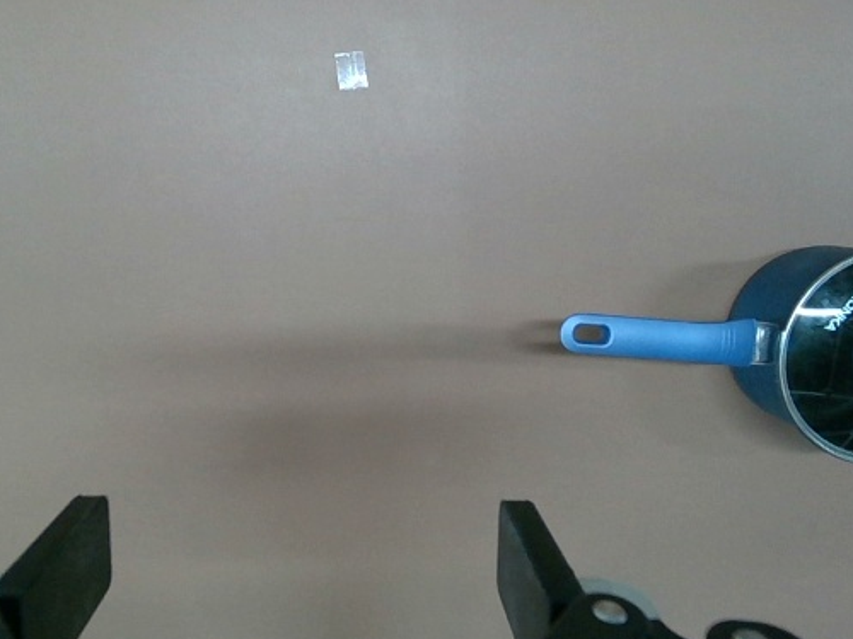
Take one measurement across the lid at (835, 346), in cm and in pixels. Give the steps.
True span ≈ 14.6 cm
Edges: (835, 268), (835, 454)
Span in the image = 454 - 268 = 186 px
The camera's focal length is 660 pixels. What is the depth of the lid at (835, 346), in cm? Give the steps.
Distance from the camera = focal length · true span / span in the image = 660 · 14.6 / 186 = 51.8 cm
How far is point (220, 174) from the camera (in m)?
0.57
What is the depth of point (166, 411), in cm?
59.5
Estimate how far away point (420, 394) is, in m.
0.59
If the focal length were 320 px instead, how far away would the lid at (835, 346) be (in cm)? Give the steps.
Distance from the camera = focal length · true span / span in the image = 320 · 14.6 / 186 = 25.1 cm
